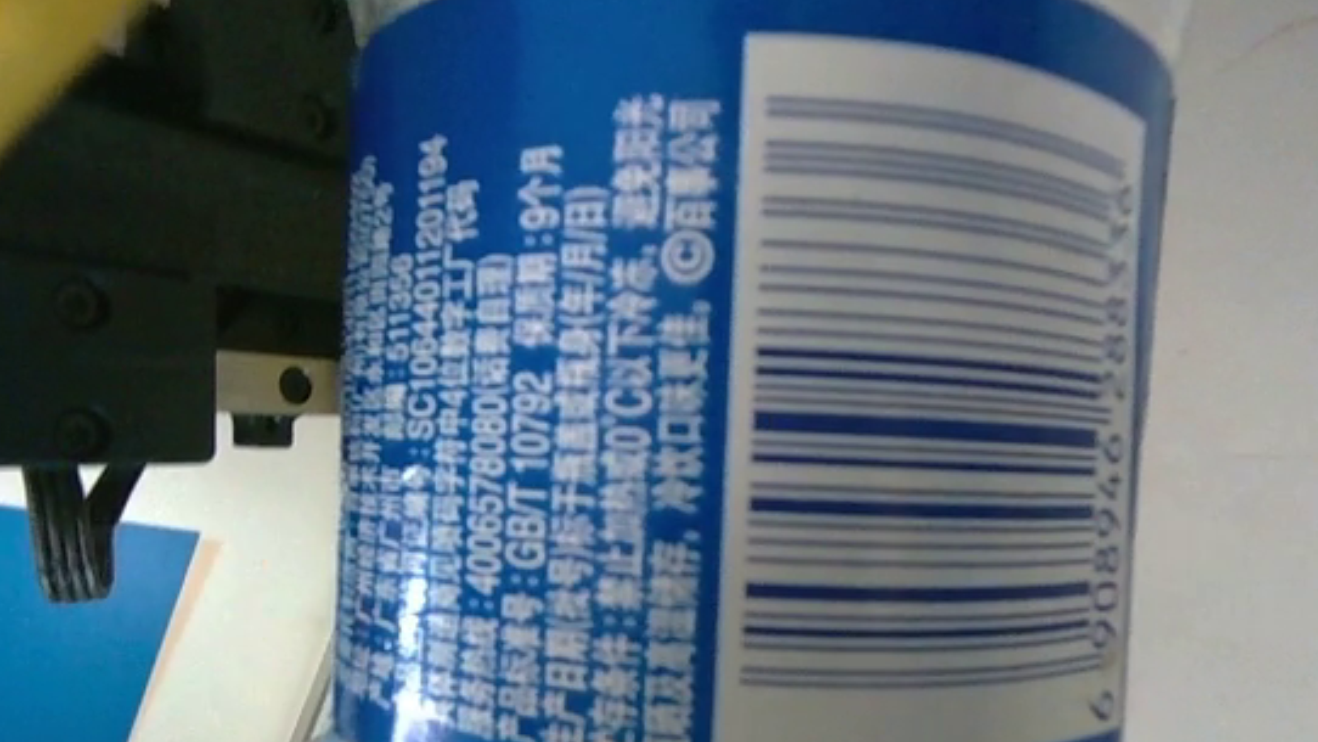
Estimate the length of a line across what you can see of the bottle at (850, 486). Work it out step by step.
True size: about 6.3 cm
Edges: (345, 463), (1132, 500)
Size in the image = sqrt((1132 - 345)^2 + (500 - 463)^2) = 788 px
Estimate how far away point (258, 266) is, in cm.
12.9
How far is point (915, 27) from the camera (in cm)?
6.3
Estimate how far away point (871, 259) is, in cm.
6.3
